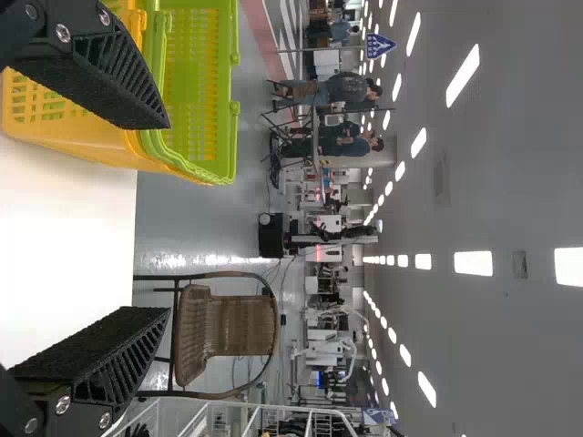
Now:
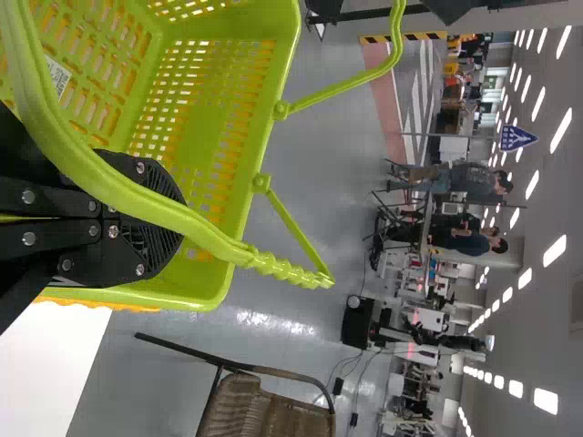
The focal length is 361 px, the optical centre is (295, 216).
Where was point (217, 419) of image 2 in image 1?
[185, 321]
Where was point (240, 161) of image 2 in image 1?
[217, 96]
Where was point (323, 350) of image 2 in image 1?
[247, 267]
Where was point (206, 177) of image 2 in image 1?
[197, 109]
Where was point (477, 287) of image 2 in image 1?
[365, 188]
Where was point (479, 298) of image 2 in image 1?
[367, 196]
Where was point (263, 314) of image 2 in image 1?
[191, 242]
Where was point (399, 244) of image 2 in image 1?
[293, 160]
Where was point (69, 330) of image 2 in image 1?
[116, 232]
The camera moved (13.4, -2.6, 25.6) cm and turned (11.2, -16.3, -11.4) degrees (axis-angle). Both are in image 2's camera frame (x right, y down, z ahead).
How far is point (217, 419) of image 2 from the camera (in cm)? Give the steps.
Match in image 1: (185, 321)
Lens distortion: small
Without the rotation = (185, 321) rotated by (-11.2, 16.3, 11.4) degrees = (261, 380)
Parallax in x = 261 − 217 = 44 px
Pixels from centre = 261 − 295 = -34 px
Depth = (focal length × move right − pixels from centre × move ahead) ÷ parallax = (361 × 13.4 − (-34) × 25.6) ÷ 44 = (4837.4 − (-870.4)) ÷ 44 = 5707.8 ÷ 44 = 129.7 cm
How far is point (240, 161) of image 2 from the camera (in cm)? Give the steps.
Match in image 1: (217, 96)
Lens distortion: small
Without the rotation = (217, 96) rotated by (-11.2, 16.3, 11.4) degrees = (339, 169)
Parallax in x = 339 − 240 = 99 px
Pixels from centre = 339 − 295 = 44 px
Depth = (focal length × move right − pixels from centre × move ahead) ÷ parallax = (361 × 13.4 − 44 × 25.6) ÷ 99 = (4837.4 − 1126.4) ÷ 99 = 3711 ÷ 99 = 37.5 cm
